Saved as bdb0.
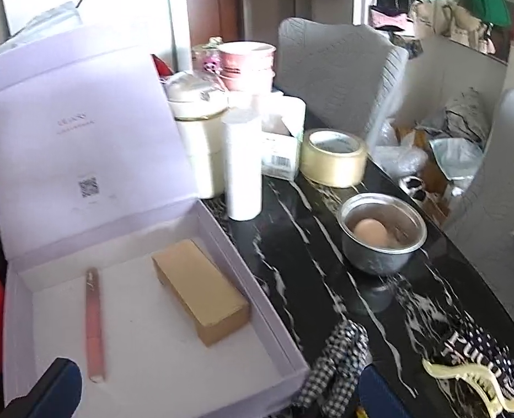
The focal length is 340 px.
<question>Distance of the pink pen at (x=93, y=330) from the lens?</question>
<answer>0.269 m</answer>
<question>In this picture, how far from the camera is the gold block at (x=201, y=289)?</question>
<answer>0.280 m</answer>
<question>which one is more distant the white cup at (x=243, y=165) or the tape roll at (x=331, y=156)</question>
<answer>the tape roll</answer>
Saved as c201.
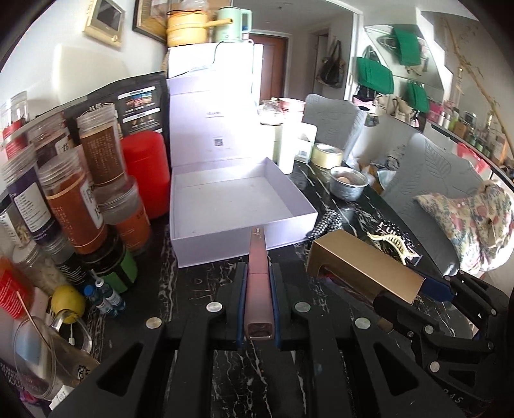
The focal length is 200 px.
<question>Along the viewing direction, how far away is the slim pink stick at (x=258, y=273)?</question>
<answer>0.110 m</answer>
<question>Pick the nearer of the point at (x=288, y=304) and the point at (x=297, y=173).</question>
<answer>the point at (x=288, y=304)</answer>
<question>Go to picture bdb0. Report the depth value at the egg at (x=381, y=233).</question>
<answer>0.356 m</answer>
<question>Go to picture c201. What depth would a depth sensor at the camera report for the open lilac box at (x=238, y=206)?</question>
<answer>0.384 m</answer>
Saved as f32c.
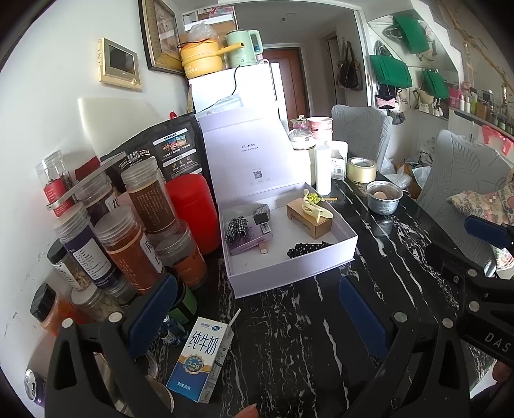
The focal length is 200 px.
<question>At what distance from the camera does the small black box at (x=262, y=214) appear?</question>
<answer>0.365 m</answer>
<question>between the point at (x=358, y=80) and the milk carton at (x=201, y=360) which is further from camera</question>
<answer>the point at (x=358, y=80)</answer>
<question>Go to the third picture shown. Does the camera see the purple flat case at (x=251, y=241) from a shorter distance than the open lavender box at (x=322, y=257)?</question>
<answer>no</answer>
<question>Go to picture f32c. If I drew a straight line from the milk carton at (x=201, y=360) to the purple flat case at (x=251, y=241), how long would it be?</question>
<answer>0.233 m</answer>
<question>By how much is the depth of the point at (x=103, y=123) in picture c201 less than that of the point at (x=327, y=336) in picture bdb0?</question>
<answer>0.122 m</answer>
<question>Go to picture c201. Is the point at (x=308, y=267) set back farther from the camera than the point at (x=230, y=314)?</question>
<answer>yes</answer>
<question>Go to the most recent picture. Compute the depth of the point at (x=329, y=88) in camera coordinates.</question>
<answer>2.495 m</answer>
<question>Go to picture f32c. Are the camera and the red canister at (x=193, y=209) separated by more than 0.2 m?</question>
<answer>yes</answer>
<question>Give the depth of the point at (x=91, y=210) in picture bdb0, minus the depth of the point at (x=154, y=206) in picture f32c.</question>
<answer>0.062 m</answer>
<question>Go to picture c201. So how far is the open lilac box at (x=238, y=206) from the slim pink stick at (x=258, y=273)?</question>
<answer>0.282 m</answer>
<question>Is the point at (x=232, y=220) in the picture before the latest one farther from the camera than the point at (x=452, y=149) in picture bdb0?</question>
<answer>no</answer>
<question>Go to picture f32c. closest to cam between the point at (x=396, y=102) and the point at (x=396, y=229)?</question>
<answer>the point at (x=396, y=229)</answer>
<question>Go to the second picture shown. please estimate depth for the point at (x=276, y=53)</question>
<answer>2.780 m</answer>
